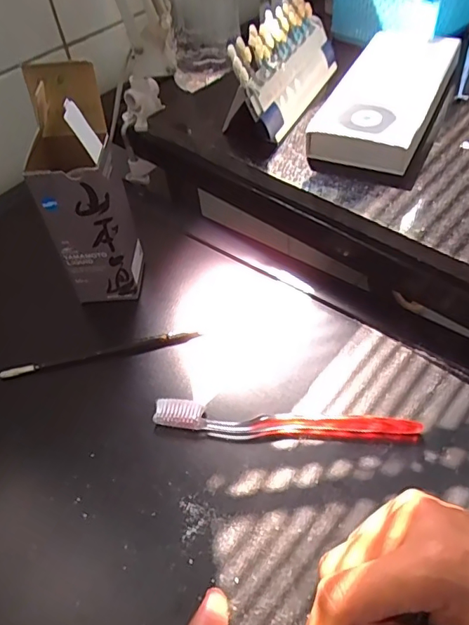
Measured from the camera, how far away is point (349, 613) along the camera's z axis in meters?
0.223

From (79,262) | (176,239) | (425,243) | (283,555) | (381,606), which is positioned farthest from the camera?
(176,239)

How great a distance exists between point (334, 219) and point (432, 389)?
0.514 ft

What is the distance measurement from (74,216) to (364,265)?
23.8 cm

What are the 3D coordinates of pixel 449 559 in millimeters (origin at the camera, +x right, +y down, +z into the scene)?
(96, 110, 223)

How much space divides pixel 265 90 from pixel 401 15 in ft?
0.688

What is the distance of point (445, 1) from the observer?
20.90 inches

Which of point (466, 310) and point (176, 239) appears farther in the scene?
point (176, 239)

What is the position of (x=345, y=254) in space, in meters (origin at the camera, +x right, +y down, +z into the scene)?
(0.096, -0.050, 0.433)

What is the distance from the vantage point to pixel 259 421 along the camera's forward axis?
0.362 meters

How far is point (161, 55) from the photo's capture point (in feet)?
1.642

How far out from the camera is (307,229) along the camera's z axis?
446 mm

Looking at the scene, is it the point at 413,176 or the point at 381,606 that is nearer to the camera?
the point at 381,606

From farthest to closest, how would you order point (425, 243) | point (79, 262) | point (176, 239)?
point (176, 239) → point (79, 262) → point (425, 243)

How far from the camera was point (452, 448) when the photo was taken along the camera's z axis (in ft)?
1.132

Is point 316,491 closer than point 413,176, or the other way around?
point 316,491

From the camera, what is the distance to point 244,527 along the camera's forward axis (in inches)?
12.70

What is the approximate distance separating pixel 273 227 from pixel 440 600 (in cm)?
33.2

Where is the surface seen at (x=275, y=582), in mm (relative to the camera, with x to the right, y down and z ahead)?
(25, 162, 301)

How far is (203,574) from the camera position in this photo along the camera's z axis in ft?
1.010

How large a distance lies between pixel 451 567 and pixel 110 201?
1.051 feet

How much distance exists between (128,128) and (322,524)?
439 mm

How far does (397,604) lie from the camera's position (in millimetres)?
220
